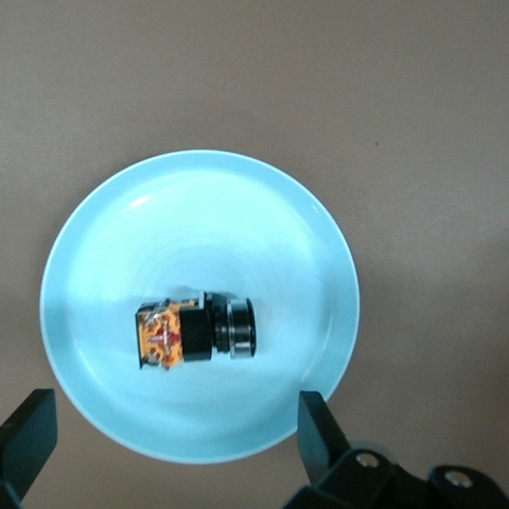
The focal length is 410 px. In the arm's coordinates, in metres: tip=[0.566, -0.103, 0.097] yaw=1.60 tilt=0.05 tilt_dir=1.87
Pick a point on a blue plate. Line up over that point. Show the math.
Blue plate: at (181, 225)
Where the gripper would land: (178, 359)
Error right in the picture ~ 0.003 m
Error up in the picture ~ 0.076 m
Picture right, in the arm's axes = (cos(yaw), sin(yaw)) = (cos(1.60), sin(1.60)) = (-0.029, 1.000)
Picture up, in the arm's axes = (-sin(yaw), cos(yaw)) = (-1.000, -0.029)
Move = error right * picture right + error up * picture up = 0.003 * (-0.029, 1.000) + 0.076 * (-1.000, -0.029) = (-0.076, 0.001) m
Target = tip + move = (0.566, -0.103) + (-0.076, 0.001) = (0.490, -0.102) m
Distance to move = sqrt((-0.076)**2 + 0.001**2) = 0.076 m
Lined up before moving (within 0.02 m)? 0.076 >= 0.02, so no
